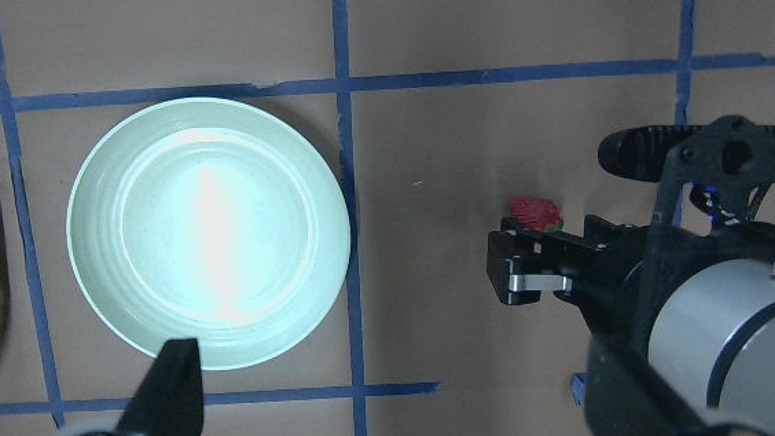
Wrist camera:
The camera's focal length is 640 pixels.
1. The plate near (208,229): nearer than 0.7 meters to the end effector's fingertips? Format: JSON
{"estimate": true}
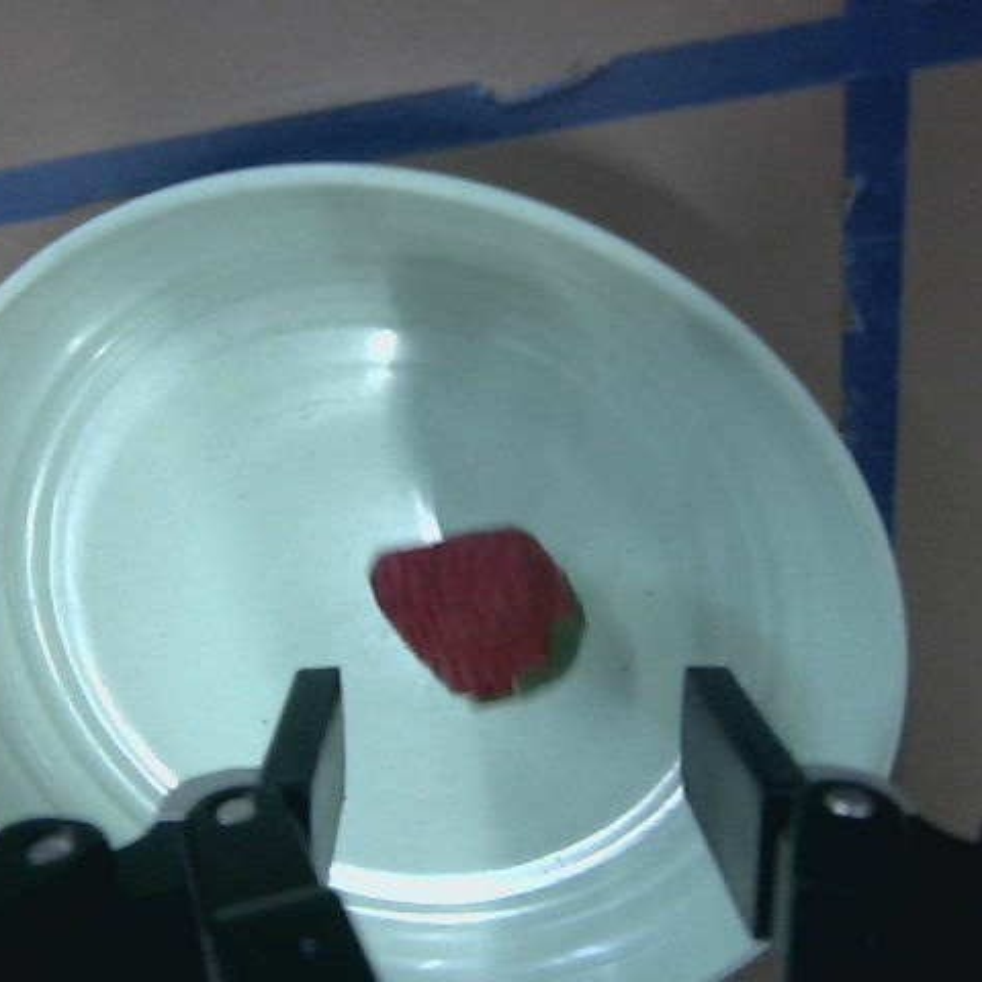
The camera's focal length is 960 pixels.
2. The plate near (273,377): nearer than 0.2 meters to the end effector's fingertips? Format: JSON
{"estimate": true}
